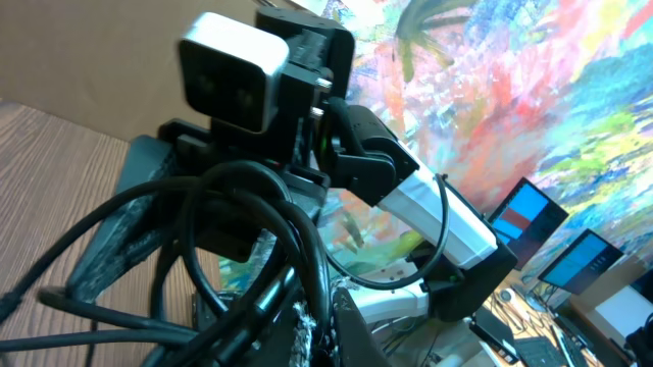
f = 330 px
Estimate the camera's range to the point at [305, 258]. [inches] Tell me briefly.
Relative to the camera, the point at [305, 258] sits at a depth of 3.7 inches.
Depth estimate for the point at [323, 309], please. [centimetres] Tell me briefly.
The distance from the camera to the point at [323, 309] is 8.0 centimetres.
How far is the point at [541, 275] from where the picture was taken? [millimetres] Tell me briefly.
From the lens, the point at [541, 275] is about 1815 millimetres away.
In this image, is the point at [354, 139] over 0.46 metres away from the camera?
No.
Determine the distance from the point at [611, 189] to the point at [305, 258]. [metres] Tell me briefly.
The 3D distance between the point at [611, 189] and the point at [305, 258] comes to 2.363 metres.
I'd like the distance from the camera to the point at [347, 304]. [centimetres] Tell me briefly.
The point at [347, 304] lies at roughly 7.9 centimetres from the camera.
